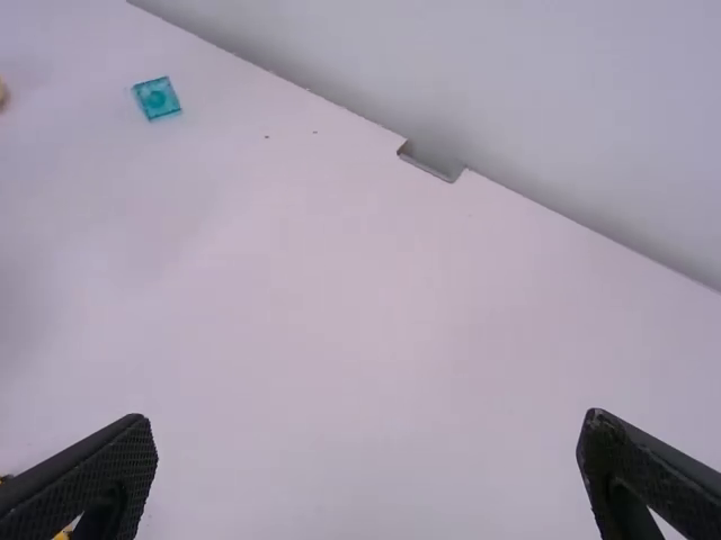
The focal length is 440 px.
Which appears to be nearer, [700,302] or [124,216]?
[124,216]

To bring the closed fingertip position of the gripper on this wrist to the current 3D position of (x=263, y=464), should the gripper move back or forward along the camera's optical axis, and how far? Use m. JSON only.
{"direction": "forward", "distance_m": 0.165}

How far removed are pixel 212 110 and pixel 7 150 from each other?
0.580ft

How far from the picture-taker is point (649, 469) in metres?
0.071

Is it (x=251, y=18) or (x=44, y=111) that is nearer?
(x=44, y=111)

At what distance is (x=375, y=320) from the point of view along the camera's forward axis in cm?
32.4

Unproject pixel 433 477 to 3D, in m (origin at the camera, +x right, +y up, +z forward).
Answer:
(0.043, -0.123, 0.267)

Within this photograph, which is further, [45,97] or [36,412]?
[45,97]

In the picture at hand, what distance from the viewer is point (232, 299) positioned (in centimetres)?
32.0

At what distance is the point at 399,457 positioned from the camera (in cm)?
27.1

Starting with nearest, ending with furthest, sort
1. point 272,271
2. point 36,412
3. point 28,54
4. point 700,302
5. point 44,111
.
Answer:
point 36,412 < point 272,271 < point 700,302 < point 44,111 < point 28,54

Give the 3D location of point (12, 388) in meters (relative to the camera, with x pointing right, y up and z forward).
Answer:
(-0.213, -0.069, 0.267)

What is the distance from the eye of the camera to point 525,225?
400 mm

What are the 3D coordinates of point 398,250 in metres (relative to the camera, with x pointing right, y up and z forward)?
(0.030, 0.021, 0.365)

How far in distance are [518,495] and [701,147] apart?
29.5 centimetres

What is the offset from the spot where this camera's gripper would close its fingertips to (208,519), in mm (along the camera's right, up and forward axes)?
(-85, -99, 146)

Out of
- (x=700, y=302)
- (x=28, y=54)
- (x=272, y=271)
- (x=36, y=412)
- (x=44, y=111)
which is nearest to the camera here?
(x=36, y=412)

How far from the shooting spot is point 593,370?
0.323 metres

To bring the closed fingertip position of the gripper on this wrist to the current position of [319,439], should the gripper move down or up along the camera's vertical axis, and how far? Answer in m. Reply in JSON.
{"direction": "down", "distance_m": 0.066}

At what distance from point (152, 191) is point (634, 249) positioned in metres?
0.443

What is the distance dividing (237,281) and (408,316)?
0.130 m

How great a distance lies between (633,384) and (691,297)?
0.117m

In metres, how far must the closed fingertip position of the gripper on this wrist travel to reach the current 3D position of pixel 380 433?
0.195

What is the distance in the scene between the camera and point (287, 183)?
393 mm

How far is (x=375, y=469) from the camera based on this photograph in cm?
26.6

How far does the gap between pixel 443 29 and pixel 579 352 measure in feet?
0.962

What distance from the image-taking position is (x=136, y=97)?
1.408ft
